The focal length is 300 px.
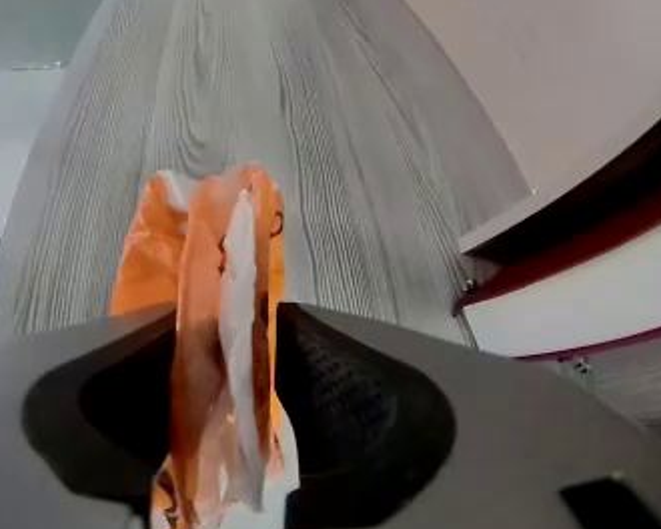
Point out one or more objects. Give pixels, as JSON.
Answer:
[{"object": "pack", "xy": [197, 261]}]

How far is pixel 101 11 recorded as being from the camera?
0.180 meters

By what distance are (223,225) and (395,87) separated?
274 mm

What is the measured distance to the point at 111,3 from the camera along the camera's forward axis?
0.612 ft

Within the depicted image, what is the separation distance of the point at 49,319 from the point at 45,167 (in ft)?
0.345

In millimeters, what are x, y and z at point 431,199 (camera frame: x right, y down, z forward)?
(84, -50, 250)

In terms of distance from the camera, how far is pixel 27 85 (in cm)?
49.0

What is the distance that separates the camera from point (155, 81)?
0.610 feet

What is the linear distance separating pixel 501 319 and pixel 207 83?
27.6cm

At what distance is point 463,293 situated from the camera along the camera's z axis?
0.233 meters

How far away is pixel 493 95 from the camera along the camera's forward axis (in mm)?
316

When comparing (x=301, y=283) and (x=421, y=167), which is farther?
(x=421, y=167)

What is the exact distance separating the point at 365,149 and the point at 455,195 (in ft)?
0.293

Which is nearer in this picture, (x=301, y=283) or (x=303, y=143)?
(x=301, y=283)

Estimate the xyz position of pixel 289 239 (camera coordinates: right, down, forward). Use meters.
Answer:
(-0.026, -0.015, 0.195)

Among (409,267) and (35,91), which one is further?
(35,91)

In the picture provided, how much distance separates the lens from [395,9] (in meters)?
0.362

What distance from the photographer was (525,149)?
302 mm
